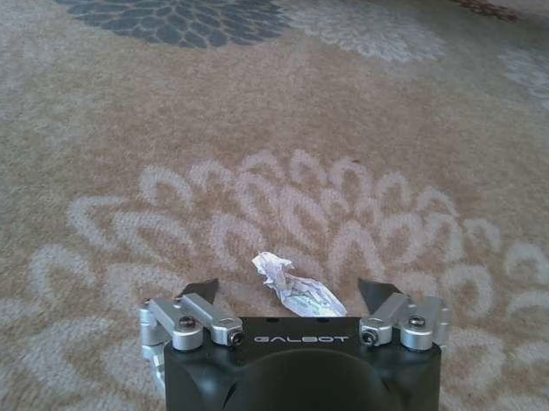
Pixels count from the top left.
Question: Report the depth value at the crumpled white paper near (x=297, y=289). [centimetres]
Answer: Relative to the camera, the crumpled white paper near (x=297, y=289) sits at a depth of 21.7 centimetres.

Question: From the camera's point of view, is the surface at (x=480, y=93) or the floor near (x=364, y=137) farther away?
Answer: Between the floor near (x=364, y=137) and the surface at (x=480, y=93), the one lying at greater depth is the surface at (x=480, y=93).

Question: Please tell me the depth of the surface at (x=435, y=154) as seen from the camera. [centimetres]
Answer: The surface at (x=435, y=154) is at a depth of 37.2 centimetres.

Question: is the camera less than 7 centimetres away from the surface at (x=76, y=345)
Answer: no

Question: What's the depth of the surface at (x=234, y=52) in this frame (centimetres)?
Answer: Looking through the camera, the surface at (x=234, y=52) is about 45.5 centimetres away.

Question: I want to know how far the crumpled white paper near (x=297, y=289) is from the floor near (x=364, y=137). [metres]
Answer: Taking depth into account, the crumpled white paper near (x=297, y=289) and the floor near (x=364, y=137) are 0.214 metres apart.

